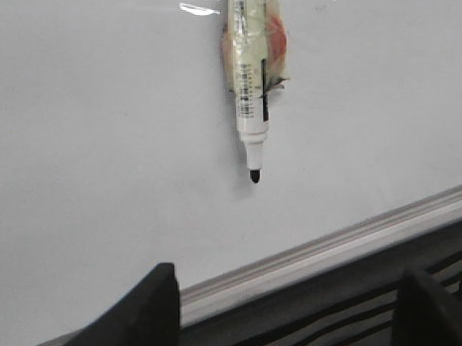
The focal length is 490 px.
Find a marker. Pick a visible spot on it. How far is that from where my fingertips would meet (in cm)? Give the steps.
Where the fingertips would meet: at (286, 299), depth ≈ 11.6 cm
Marker: at (246, 61), depth ≈ 21.5 cm
Ahead = object depth - fingertip depth = 21.5 - 11.6 = 9.9 cm
Right of the fingertips ≈ -1.8 cm
Down from the fingertips ≈ -7.6 cm
Straight-line distance = √(ahead² + right² + down²) = √(9.9² + (-1.8)² + (-7.6)²) = 12.6 cm
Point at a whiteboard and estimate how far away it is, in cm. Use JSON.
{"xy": [446, 91], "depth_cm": 26.3}
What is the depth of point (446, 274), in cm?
42.4
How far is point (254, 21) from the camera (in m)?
0.210
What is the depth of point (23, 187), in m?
0.228
